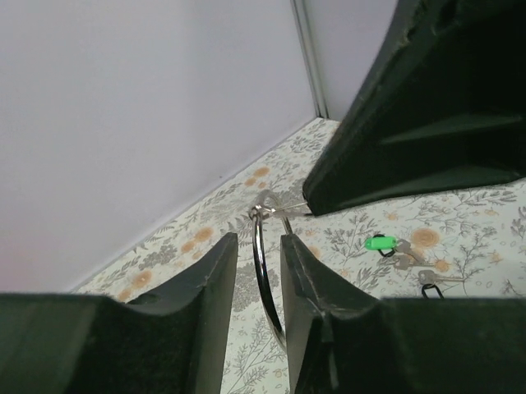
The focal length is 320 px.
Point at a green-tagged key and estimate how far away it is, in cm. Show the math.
Location: (376, 242)
Opposite edges: (365, 243), (396, 243)
Apparent size = 396 - 365 = 31 px
True size ~ 4.7 cm
Distance from the camera = focal length * true size / apparent size = 320 * 4.7 / 31 = 48.5 cm
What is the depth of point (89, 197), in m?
0.641
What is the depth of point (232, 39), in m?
0.708
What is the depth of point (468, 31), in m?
0.099
